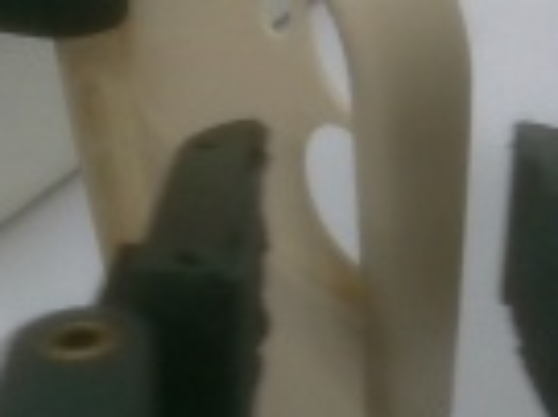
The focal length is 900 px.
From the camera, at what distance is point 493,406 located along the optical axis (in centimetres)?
25.7

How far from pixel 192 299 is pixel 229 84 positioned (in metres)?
0.057

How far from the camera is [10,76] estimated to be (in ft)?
1.120

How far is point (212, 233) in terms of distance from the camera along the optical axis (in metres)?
0.080

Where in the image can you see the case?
(341, 51)

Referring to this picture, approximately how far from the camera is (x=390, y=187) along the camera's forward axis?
10.4cm

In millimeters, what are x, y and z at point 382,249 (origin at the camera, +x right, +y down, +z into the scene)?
(13, 5, 109)

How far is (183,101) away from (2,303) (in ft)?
0.729

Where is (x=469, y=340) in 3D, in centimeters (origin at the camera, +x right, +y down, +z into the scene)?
(5.8, 3.9, 27.4)

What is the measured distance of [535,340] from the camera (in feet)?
0.300

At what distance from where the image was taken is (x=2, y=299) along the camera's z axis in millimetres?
344

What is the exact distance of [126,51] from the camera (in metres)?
0.154

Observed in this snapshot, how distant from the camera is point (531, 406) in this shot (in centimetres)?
25.4

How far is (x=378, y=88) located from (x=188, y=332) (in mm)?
36
